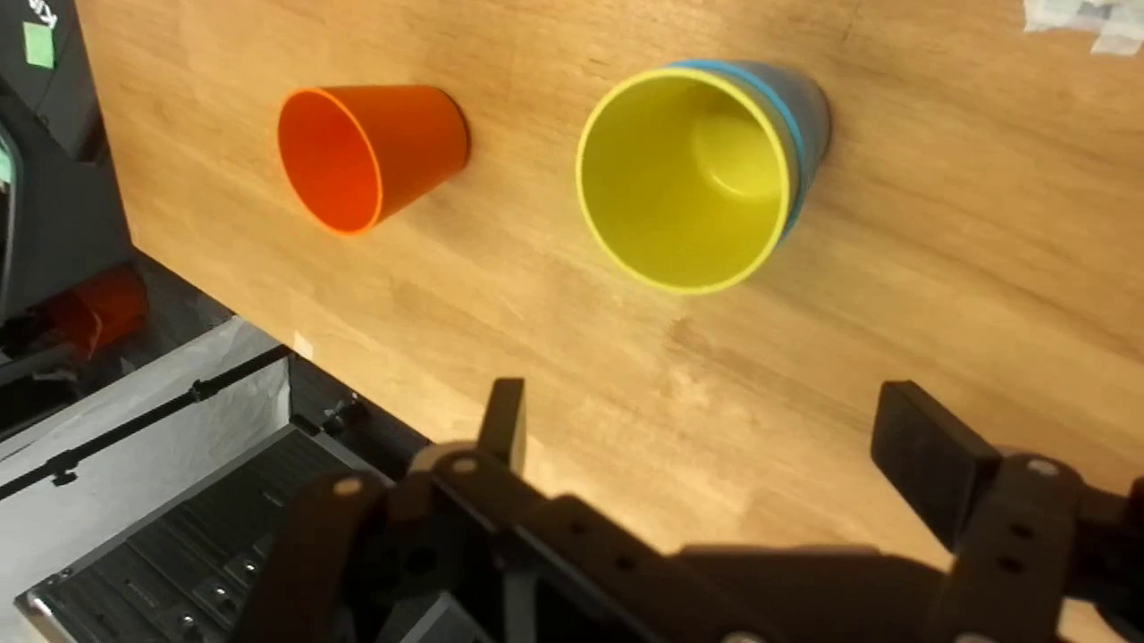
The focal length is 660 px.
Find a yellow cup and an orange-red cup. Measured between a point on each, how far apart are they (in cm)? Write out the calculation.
Yellow cup: pixel (685, 159), depth ≈ 30.0 cm
Orange-red cup: pixel (371, 139), depth ≈ 32.4 cm
Difference across the image ≈ 15.2 cm
Depth difference = 32.4 − 30.0 = 2.4 cm
Total distance = √(difference across the image² + depth difference²) = √(15.2² + 2.4²) = 15.4 cm
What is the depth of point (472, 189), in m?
0.41
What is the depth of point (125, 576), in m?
1.41
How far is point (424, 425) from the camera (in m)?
0.54
